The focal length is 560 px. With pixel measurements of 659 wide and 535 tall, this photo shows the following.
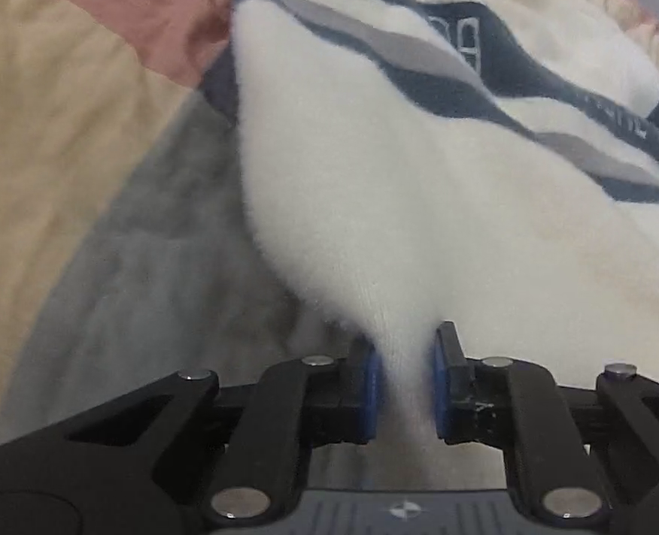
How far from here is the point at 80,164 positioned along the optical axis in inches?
10.39

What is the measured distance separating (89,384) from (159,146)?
0.131 metres

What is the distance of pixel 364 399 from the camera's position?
102 millimetres

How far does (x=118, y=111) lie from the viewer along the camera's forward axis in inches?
11.31

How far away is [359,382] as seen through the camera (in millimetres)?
107

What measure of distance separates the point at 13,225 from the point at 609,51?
58.8cm

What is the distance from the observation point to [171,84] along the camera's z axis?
12.21 inches

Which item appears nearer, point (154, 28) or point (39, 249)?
point (39, 249)

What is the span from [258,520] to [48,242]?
214 mm

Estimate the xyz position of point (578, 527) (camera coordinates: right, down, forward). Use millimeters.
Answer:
(28, 32, 58)

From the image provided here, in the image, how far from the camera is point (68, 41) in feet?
0.927

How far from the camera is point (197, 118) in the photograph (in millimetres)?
307

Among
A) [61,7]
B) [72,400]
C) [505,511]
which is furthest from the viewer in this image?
[61,7]

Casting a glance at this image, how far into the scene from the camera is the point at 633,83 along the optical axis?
528mm

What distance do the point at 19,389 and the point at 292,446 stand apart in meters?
0.178

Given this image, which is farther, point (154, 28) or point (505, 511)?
point (154, 28)

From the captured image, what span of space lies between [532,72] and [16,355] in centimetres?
39.8

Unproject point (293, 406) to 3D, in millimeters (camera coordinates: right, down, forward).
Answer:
(-6, 22, 91)

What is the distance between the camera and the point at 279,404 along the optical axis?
0.092 metres

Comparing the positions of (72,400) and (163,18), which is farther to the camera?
(163,18)

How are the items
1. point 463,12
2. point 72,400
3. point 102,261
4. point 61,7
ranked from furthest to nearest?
point 463,12
point 61,7
point 102,261
point 72,400

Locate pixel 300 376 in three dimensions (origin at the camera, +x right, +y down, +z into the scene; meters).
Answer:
(-0.006, 0.020, 0.103)

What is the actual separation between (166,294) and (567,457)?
8.53 inches
